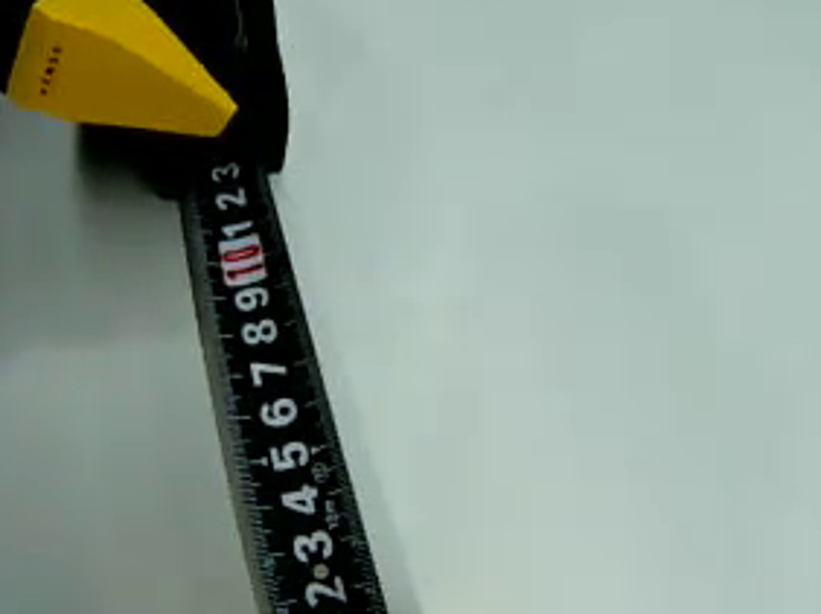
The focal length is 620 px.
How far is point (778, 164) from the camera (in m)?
0.166
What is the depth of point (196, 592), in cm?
13.1
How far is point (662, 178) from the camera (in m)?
0.164
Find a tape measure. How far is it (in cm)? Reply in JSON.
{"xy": [301, 522], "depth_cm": 11.2}
